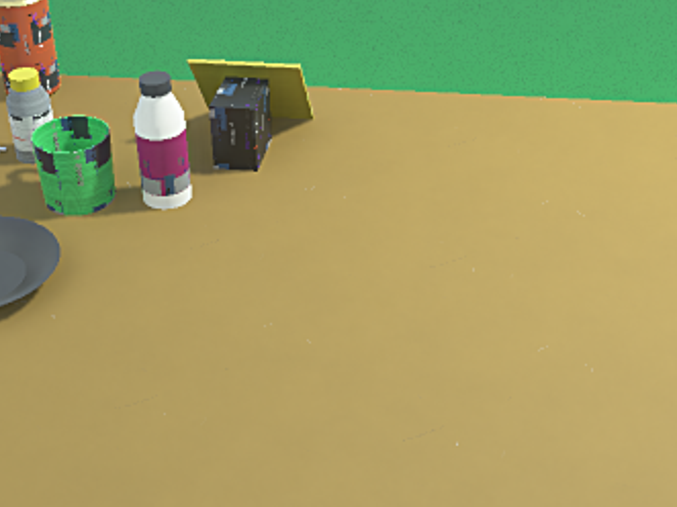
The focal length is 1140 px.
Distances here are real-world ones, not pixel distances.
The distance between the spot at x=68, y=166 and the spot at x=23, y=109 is 4.9 inches.
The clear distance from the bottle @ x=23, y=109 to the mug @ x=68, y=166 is 0.7 inches.
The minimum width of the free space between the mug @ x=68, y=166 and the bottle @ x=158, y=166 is 1.0 inches.
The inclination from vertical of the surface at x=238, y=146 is 0°.
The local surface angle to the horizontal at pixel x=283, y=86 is 55°.
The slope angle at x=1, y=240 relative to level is 26°.
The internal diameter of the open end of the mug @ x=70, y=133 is 2.9 inches.
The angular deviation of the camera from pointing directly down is 56°.
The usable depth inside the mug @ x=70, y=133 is 2.7 inches.
